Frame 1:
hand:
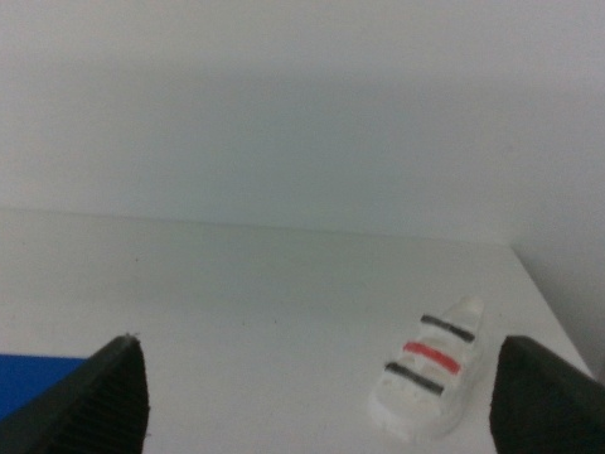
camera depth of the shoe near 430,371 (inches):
15.3
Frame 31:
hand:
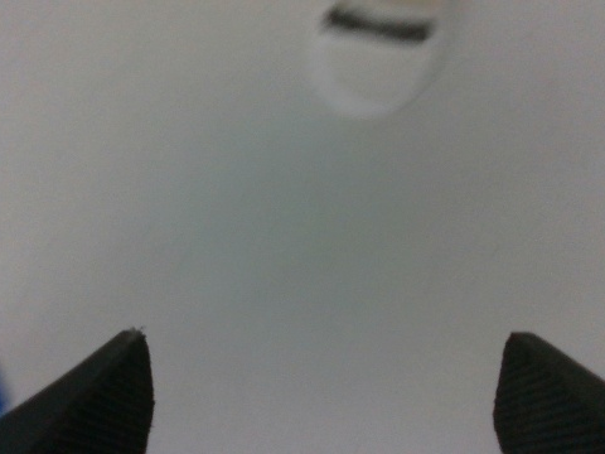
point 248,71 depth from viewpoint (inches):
10.3
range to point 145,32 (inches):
10.5
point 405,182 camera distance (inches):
10.2
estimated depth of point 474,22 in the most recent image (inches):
9.9
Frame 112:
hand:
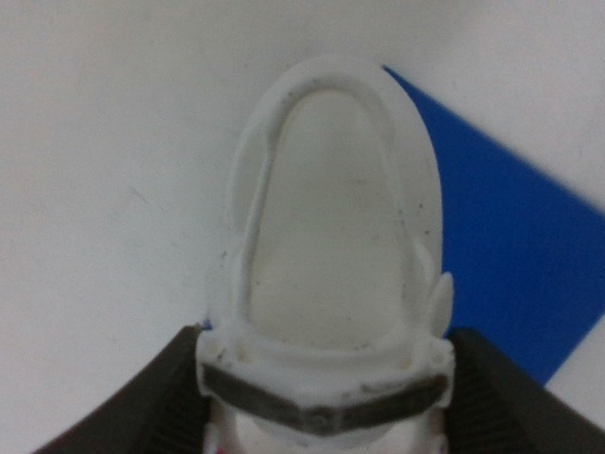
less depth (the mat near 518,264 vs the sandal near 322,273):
sandal
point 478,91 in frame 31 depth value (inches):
9.9
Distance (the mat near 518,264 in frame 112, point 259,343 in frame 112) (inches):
4.0
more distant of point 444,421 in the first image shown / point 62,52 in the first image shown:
point 62,52 in the first image shown
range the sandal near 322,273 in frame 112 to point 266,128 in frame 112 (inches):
2.1
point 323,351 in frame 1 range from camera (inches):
17.7
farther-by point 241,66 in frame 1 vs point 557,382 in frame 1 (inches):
19.3
